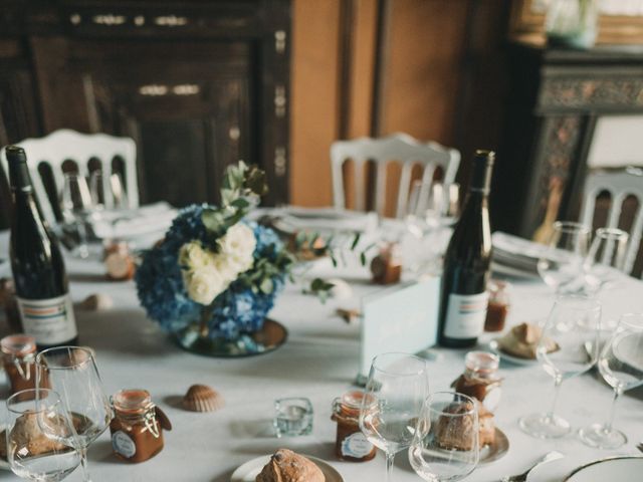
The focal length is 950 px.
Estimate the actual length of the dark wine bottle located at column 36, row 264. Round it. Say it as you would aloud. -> Thirty-one centimetres.
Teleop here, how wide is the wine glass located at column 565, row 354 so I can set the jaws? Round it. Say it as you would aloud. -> Eight centimetres.
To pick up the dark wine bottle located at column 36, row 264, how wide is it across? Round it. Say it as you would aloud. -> Eight centimetres.
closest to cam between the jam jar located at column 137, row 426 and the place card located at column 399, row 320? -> The jam jar.
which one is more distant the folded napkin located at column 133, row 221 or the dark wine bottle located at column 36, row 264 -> The folded napkin.
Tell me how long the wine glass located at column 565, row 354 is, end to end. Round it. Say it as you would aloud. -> Twenty centimetres.
